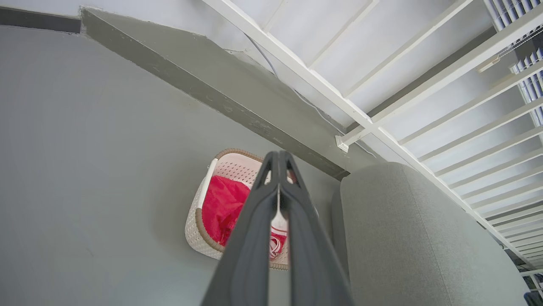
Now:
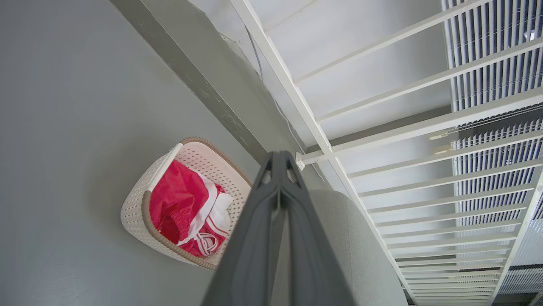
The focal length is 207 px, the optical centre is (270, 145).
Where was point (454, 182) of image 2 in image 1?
[529, 112]
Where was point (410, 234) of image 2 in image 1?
[495, 186]
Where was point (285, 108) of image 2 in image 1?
[310, 95]
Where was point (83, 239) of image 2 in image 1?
[160, 265]
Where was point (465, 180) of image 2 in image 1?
[542, 105]
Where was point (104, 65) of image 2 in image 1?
[136, 113]
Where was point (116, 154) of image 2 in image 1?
[168, 185]
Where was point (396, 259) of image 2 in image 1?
[486, 218]
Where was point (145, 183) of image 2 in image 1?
[196, 203]
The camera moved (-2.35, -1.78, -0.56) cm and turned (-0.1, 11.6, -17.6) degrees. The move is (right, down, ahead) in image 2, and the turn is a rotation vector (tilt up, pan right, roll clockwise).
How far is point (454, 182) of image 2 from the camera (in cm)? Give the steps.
Match in image 1: (529, 112)
Lens distortion: too large to triangulate
Depth ≈ 95.7 cm
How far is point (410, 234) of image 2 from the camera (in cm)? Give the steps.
Match in image 1: (495, 186)
Lens distortion: too large to triangulate
Depth ≈ 129.8 cm
